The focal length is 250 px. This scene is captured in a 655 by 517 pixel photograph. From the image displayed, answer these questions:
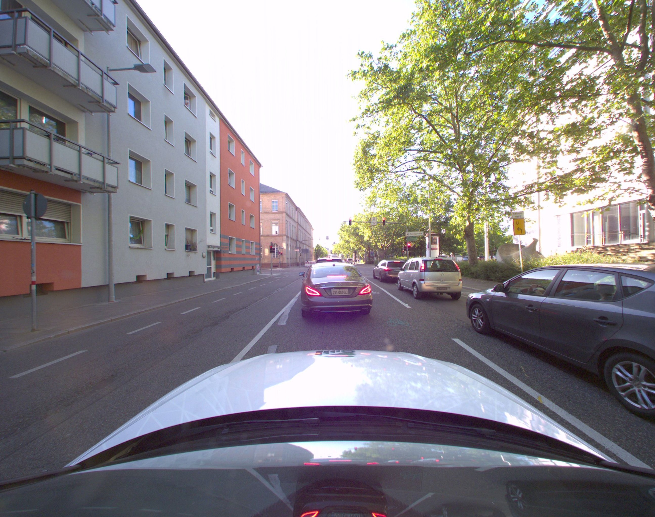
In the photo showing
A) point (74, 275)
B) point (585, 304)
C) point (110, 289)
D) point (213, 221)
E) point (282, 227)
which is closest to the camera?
point (585, 304)

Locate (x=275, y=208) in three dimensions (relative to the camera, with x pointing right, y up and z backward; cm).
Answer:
(-1041, 870, -4480)

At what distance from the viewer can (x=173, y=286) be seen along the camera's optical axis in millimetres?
13149

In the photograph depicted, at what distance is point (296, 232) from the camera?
56609 mm

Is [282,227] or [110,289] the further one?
[282,227]

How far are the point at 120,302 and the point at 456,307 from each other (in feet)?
38.4

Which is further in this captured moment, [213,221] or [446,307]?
[213,221]

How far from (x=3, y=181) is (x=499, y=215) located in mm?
27454

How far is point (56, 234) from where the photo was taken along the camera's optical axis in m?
8.00

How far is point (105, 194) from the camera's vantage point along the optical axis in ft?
29.8

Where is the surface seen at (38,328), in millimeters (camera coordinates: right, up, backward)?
(-6731, -1607, -5620)

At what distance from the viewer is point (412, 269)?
33.1ft

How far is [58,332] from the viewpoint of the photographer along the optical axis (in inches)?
220

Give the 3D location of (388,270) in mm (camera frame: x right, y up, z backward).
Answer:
(3553, -829, -15401)

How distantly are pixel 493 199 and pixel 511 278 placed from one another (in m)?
19.5

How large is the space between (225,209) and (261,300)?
1230 cm

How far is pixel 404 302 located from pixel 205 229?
13.6 m

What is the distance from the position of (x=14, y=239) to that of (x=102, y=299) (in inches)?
123

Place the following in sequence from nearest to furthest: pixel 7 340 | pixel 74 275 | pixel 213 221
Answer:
1. pixel 7 340
2. pixel 74 275
3. pixel 213 221

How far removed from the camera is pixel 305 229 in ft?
227

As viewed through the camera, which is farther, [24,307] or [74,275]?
[74,275]

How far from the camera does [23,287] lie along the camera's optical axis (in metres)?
6.70

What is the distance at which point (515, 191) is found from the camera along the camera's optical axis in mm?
14566
